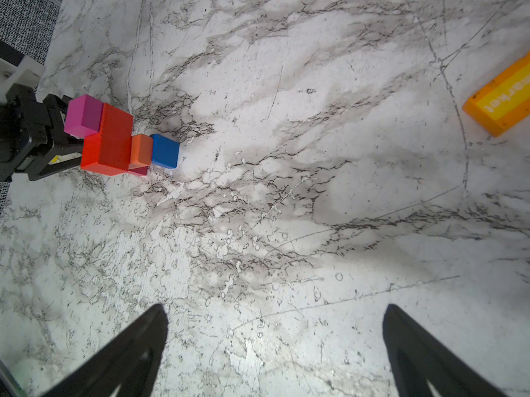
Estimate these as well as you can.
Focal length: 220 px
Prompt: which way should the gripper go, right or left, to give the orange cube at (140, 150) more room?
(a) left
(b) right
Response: (b) right

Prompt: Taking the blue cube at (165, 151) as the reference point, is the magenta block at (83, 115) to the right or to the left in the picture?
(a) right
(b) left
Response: (b) left

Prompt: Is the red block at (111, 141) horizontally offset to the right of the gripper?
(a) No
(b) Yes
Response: (a) No

